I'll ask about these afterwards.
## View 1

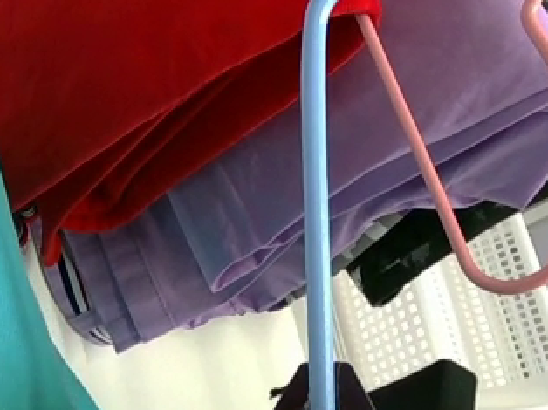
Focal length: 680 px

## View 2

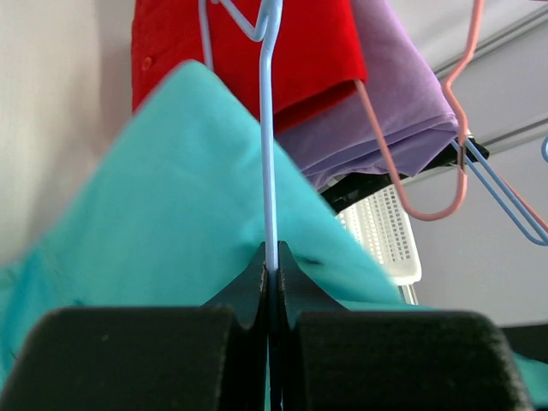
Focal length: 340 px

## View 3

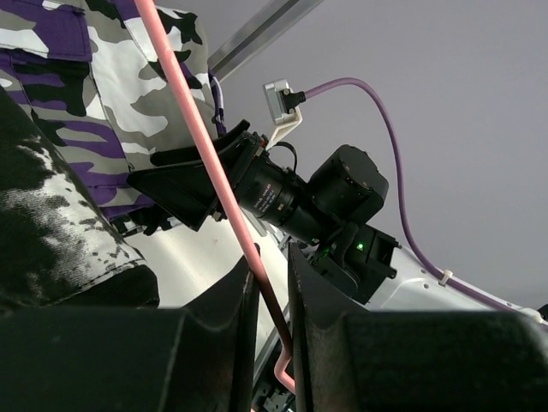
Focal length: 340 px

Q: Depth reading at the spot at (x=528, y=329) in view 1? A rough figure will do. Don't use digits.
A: seventy-two centimetres
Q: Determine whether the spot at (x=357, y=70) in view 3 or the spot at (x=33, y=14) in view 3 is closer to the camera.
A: the spot at (x=33, y=14) in view 3
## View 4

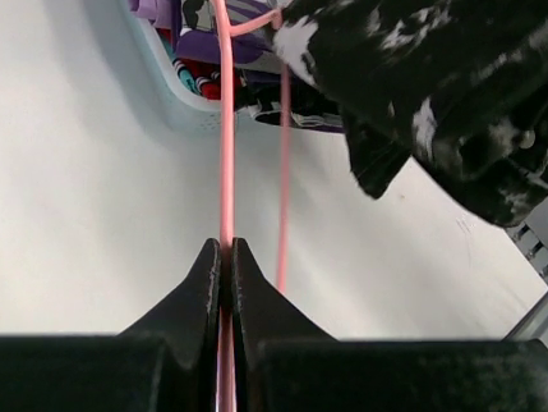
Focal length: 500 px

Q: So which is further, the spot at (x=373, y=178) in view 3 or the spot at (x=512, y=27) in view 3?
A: the spot at (x=512, y=27) in view 3
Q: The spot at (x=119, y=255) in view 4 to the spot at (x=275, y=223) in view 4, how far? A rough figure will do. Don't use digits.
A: eighteen centimetres
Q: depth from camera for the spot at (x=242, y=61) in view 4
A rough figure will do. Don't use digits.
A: forty-three centimetres
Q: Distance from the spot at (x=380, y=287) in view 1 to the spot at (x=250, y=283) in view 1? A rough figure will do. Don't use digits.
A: nine centimetres
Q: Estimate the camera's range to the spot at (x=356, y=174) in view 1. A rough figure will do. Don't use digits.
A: thirty-one centimetres
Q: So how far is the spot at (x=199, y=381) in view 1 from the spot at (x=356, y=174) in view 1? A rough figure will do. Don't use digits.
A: twenty-four centimetres
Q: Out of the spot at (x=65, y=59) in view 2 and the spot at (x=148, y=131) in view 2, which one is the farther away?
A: the spot at (x=65, y=59) in view 2
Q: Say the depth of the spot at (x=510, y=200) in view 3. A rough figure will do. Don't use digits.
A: fifty-six centimetres
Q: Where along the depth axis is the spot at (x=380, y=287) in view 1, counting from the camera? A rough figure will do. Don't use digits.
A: forty-five centimetres
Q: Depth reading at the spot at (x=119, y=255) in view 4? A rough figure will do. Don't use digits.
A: forty-six centimetres
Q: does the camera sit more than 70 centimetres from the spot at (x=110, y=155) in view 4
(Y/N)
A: N
